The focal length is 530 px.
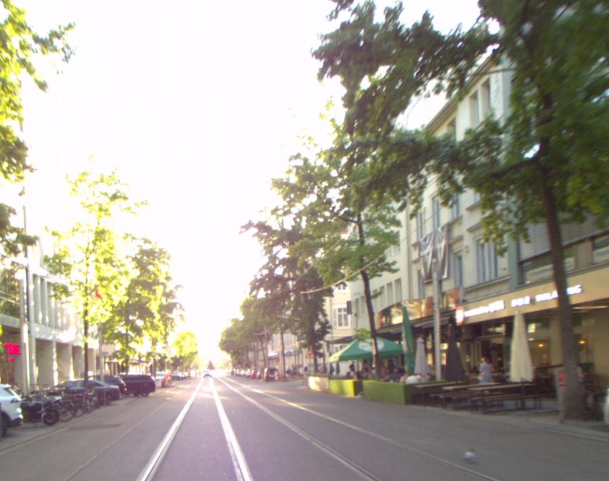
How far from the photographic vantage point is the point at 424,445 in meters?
10.5

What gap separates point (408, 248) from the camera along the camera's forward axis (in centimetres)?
3626

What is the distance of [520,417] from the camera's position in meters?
14.8

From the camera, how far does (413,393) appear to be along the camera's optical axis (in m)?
20.8

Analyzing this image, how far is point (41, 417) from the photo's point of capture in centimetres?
1558

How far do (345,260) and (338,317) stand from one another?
105 feet

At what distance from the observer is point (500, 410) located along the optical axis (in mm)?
17311

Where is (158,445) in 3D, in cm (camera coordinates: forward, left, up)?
(1101, 331, -454)

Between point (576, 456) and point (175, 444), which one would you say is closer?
point (576, 456)

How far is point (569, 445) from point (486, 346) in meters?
17.1

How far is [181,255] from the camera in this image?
4199cm

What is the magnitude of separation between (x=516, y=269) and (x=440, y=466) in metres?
16.9

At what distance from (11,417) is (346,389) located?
1938 centimetres

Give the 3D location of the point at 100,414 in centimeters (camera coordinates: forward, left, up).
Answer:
(2139, 908, -749)

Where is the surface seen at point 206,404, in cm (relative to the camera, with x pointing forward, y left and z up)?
(2388, 468, -765)

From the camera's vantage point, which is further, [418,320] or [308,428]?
[418,320]

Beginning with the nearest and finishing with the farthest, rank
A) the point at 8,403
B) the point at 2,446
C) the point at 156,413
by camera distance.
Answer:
the point at 2,446
the point at 8,403
the point at 156,413

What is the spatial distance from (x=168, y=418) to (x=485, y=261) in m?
17.0

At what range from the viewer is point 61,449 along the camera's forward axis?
11.0 metres

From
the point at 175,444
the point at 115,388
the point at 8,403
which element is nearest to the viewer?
the point at 175,444

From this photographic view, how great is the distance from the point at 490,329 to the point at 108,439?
18706 millimetres

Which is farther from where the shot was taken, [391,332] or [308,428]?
[391,332]

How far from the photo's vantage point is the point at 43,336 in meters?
28.5
